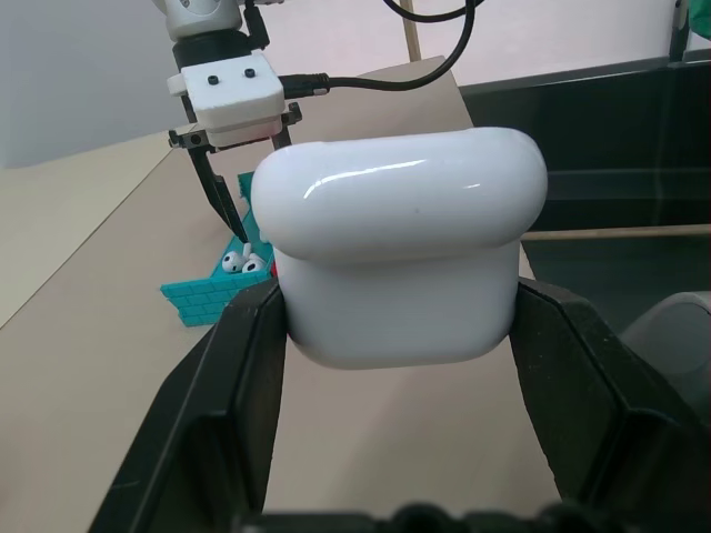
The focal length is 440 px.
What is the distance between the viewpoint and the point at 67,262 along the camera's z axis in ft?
1.275

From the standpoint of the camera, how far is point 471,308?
8.7 centimetres

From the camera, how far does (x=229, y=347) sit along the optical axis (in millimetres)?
69

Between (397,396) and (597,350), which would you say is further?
(397,396)

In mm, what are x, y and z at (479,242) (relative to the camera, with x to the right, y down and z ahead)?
(22, -5, 75)

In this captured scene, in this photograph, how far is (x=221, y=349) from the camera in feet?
0.224

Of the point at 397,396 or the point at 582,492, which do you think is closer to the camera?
the point at 582,492

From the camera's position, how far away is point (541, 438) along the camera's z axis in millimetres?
80

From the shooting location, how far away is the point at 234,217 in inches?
11.80

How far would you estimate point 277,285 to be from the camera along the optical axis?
0.091 meters

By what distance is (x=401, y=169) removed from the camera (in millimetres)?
71

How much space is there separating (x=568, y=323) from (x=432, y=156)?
36 millimetres

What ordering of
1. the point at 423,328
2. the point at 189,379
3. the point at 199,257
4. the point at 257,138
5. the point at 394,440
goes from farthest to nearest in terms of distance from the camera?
the point at 199,257 > the point at 257,138 > the point at 394,440 > the point at 423,328 > the point at 189,379

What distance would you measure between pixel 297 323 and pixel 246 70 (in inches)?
7.27

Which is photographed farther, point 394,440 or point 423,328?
point 394,440

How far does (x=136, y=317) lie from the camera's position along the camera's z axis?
28.8 centimetres

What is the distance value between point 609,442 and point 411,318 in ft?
0.129

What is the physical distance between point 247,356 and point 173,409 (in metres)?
0.012

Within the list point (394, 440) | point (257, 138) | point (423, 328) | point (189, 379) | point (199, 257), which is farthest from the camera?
point (199, 257)

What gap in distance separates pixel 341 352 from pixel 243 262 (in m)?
0.214

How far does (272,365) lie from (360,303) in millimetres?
21

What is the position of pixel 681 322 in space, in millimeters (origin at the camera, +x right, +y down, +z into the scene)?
(235, 39, 309)

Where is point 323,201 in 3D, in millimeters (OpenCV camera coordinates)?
(-5, -11, 71)
